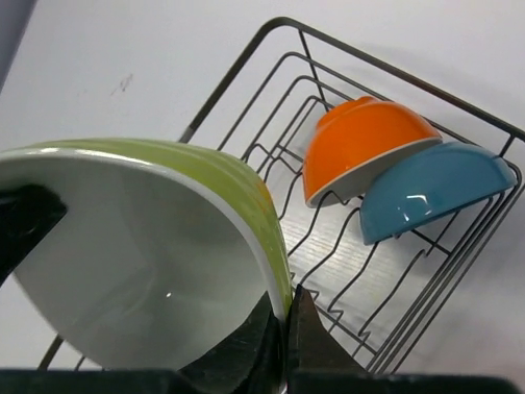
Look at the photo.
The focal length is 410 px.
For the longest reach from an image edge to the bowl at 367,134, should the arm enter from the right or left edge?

Left.

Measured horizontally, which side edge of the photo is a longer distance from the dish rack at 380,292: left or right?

Left.

